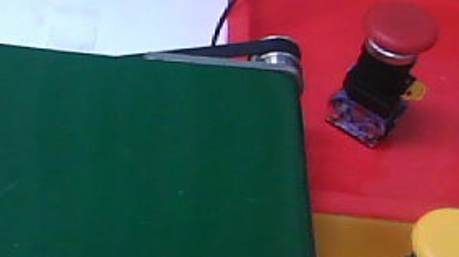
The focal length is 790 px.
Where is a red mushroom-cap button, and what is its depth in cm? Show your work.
Pixel: (400, 28)
Endpoints: (367, 29), (437, 29)
Size in pixels = 437 - 367 = 70 px
Real size ≈ 3.6 cm
Depth = focal length × real size / size in pixels = 790 × 3.6 / 70 = 40.6 cm
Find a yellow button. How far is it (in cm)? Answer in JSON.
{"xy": [458, 249], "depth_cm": 32.0}
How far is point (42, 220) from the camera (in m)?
0.323
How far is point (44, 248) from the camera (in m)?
0.314
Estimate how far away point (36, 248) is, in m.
0.314
